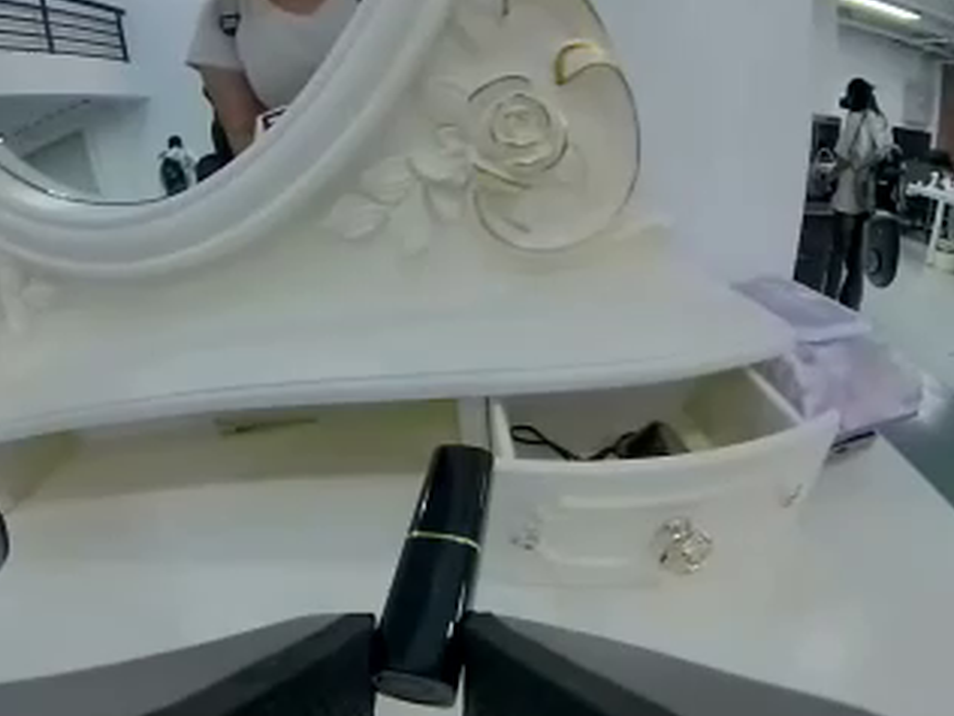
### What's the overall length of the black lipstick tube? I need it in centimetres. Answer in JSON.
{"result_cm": 7}

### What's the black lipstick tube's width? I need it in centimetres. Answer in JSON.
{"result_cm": 2}

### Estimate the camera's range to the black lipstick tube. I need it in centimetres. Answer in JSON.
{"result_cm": 12}

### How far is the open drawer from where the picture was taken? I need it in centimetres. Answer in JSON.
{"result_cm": 17}

